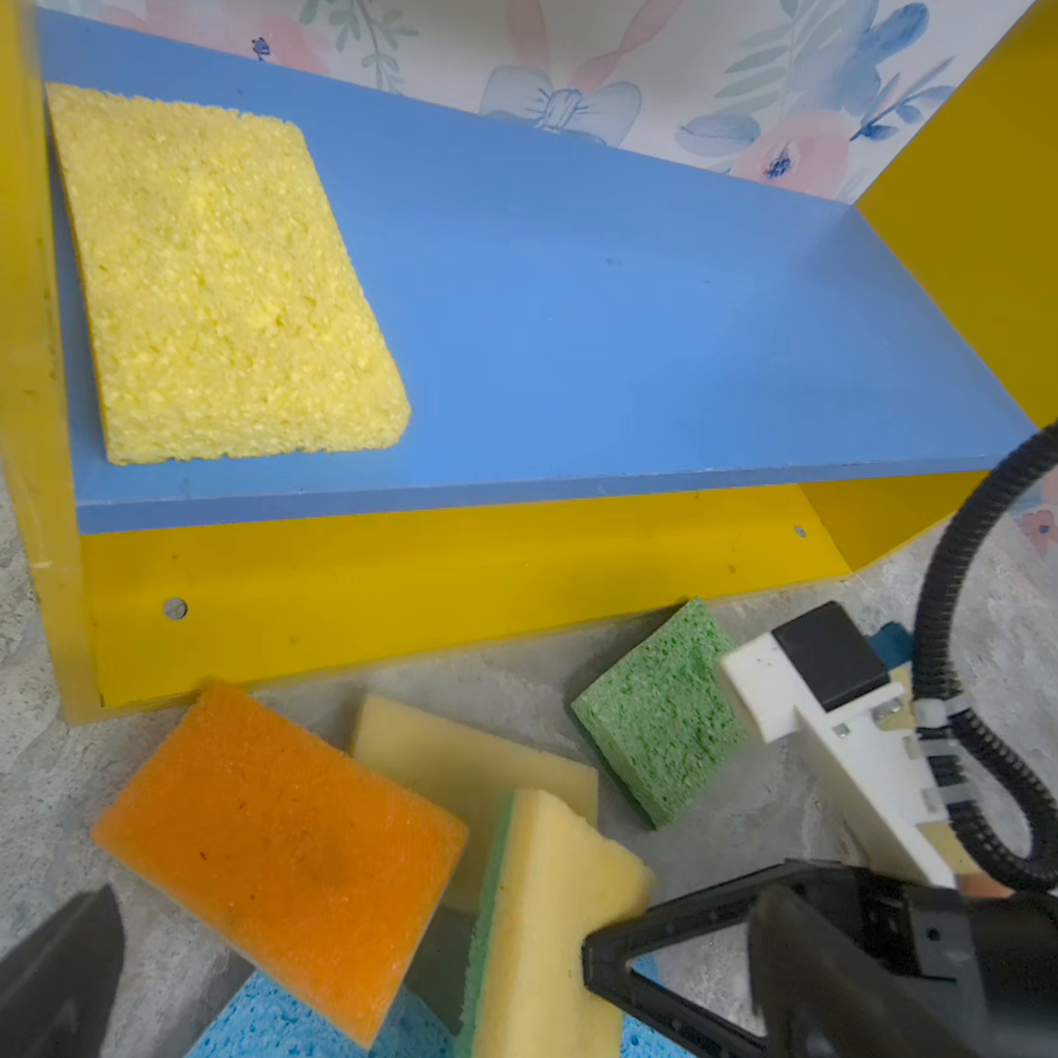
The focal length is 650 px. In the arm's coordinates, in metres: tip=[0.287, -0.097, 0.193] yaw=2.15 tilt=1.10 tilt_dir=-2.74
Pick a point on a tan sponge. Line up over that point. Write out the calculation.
Tan sponge: at (454, 760)
Where the gripper would land: (262, 996)
Gap right in the picture ≈ 0.070 m
Gap up in the picture ≈ 0.082 m
Picture right, in the arm's axes = (cos(yaw), sin(yaw)) = (cos(2.15), sin(2.15)) = (-0.547, 0.837)
Picture up, in the arm's axes = (-sin(yaw), cos(yaw)) = (-0.837, -0.547)
Move = gap right * picture right + gap up * picture up = 0.070 * (-0.547, 0.837) + 0.082 * (-0.837, -0.547) = (-0.107, 0.014) m
New position = tip + move = (0.287, -0.097) + (-0.107, 0.014) = (0.180, -0.083) m
Distance to move = sqrt((-0.107)^2 + 0.014^2) = 0.108 m
Lined up already (within 0.02 m)? 0.108 >= 0.02, so no
